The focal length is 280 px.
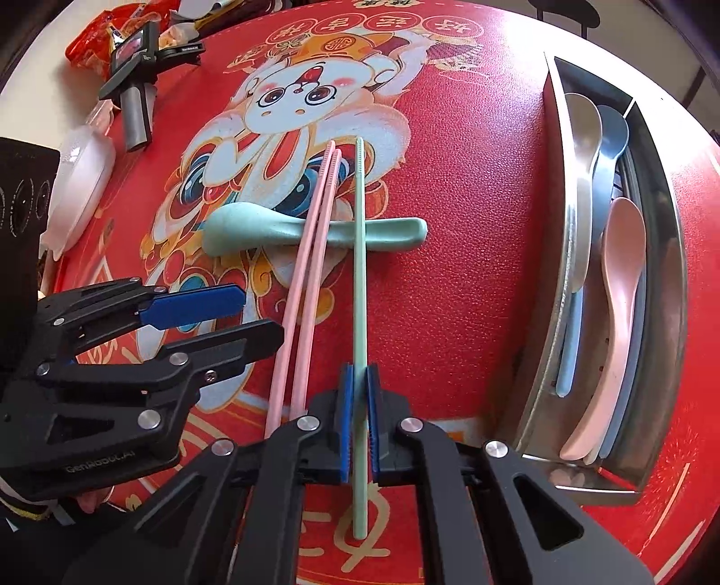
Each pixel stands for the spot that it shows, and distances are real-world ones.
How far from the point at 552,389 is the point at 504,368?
31 millimetres

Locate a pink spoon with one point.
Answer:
[617, 288]

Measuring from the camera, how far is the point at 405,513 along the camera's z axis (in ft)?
0.368

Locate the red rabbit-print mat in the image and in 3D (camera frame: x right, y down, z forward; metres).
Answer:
(473,202), at (0.065, -0.054, 0.139)

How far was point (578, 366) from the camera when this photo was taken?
0.355ft

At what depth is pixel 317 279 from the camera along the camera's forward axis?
0.137 m

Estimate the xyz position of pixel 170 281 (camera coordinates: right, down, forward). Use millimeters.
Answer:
(-141, -14, 174)

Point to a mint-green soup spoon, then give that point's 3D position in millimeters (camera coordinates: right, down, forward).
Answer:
(288,234), at (-39, -36, 148)

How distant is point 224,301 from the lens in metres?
0.138

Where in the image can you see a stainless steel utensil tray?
(665,288)

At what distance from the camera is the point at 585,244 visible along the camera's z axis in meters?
0.099

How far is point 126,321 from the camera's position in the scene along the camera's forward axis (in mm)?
102

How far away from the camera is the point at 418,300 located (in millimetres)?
135

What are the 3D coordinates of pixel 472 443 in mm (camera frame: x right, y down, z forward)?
(56, 71, 114)

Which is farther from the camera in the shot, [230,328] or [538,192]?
[538,192]

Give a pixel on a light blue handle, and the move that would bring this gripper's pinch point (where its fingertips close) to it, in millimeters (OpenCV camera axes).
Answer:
(564, 355), offset (102, -9, -21)

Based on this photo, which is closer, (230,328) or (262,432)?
(230,328)

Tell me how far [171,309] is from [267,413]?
2.86 inches

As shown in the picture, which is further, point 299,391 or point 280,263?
point 280,263

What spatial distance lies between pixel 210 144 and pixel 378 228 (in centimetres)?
19.4

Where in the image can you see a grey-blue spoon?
(609, 134)

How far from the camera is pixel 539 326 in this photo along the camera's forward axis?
0.332ft

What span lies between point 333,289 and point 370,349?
3.7 centimetres
